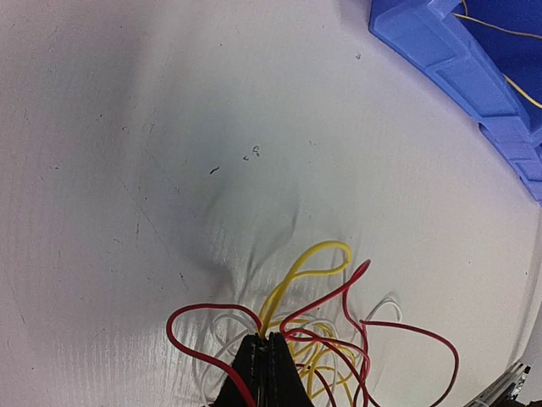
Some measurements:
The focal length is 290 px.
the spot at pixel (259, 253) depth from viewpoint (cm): 12.6
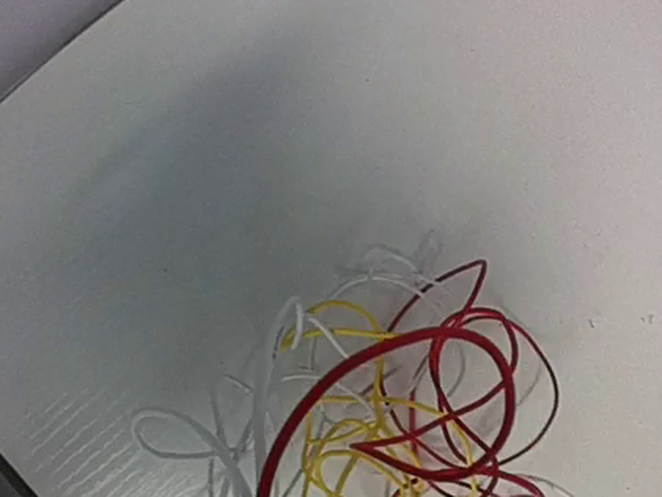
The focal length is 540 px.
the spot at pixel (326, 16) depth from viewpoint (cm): 24.1
